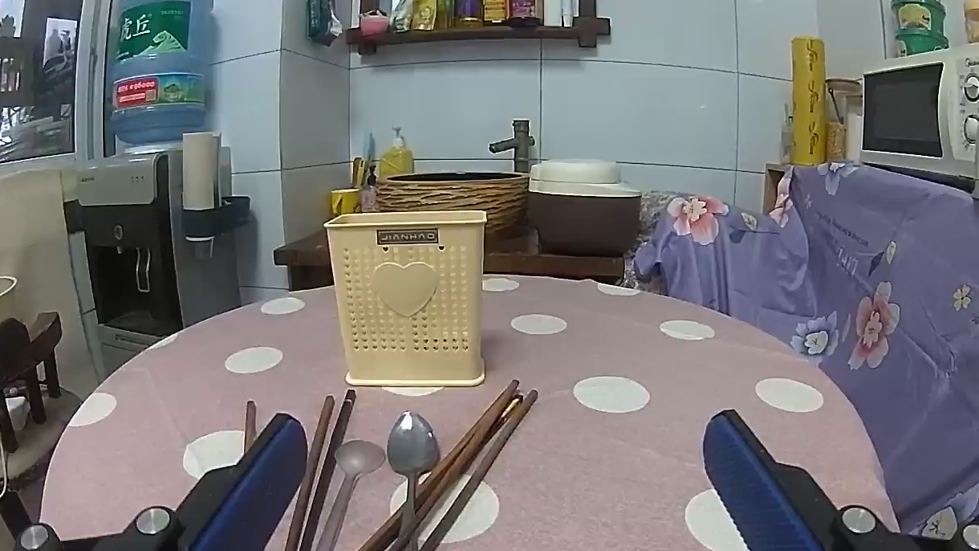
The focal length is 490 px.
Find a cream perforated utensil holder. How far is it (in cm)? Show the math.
Position in the image: (408, 272)
Edges: (336, 299), (481, 297)
Span in the image = sqrt((481 - 336)^2 + (299 - 297)^2) = 145 px
Actual span: about 13.1 cm
Depth = focal length * actual span / span in the image = 490 * 13.1 / 145 = 44.3 cm
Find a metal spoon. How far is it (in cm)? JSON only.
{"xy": [359, 457], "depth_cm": 33.2}
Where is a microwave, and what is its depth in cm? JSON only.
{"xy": [903, 112], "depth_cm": 74.0}
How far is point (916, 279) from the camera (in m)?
0.583
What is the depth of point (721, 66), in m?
1.274
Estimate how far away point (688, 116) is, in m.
1.328
